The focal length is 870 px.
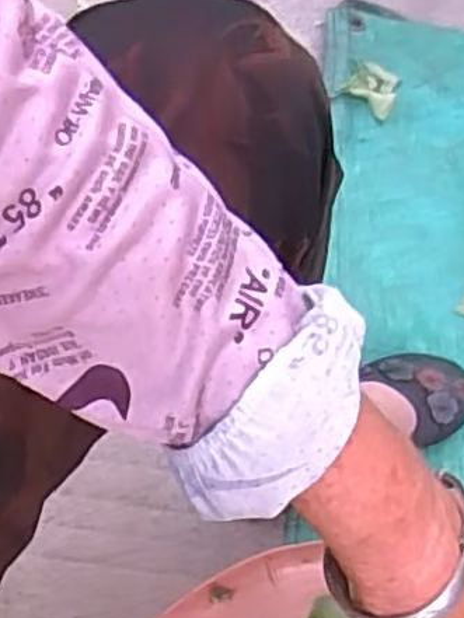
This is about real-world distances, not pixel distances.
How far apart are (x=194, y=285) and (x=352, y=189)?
24.09 inches

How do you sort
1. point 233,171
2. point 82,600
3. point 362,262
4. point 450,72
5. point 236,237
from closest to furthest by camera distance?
point 236,237, point 233,171, point 82,600, point 362,262, point 450,72

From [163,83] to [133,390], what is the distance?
11.6 centimetres

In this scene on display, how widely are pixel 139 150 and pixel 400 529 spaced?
0.144m

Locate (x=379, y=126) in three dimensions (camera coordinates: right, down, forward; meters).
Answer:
(0.142, -0.176, 0.870)

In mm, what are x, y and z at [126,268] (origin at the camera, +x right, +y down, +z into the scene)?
(-31, -12, 252)

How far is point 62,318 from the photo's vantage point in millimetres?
265

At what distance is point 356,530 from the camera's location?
0.277 m

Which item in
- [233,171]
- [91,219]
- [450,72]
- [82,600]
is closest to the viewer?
[91,219]

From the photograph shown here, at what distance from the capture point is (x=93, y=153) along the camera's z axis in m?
0.245

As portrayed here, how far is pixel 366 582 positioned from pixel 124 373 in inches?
4.21

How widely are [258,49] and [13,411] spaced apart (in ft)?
0.554

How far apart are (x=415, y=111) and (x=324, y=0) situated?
6.61 inches

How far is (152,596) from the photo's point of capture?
0.664 metres

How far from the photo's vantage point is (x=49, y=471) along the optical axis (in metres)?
0.382

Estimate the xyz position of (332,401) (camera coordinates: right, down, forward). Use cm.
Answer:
(3.1, 2.8, 26.6)

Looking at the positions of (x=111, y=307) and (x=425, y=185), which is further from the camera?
(x=425, y=185)

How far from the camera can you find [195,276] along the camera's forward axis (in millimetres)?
259

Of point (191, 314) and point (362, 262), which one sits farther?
point (362, 262)

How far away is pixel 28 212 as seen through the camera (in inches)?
9.58

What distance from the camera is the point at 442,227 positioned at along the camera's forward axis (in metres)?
0.839

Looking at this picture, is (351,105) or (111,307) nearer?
(111,307)

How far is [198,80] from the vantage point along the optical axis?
316 mm
